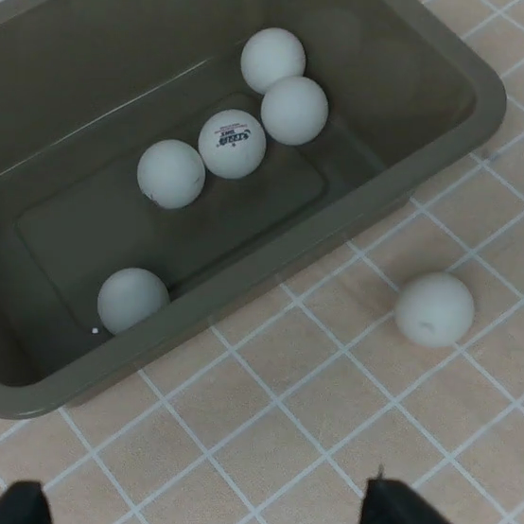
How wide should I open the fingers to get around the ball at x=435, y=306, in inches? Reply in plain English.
The ball at x=435, y=306 is roughly 1.6 inches across.
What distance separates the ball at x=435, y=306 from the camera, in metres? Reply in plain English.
Looking through the camera, the ball at x=435, y=306 is about 0.445 metres away.
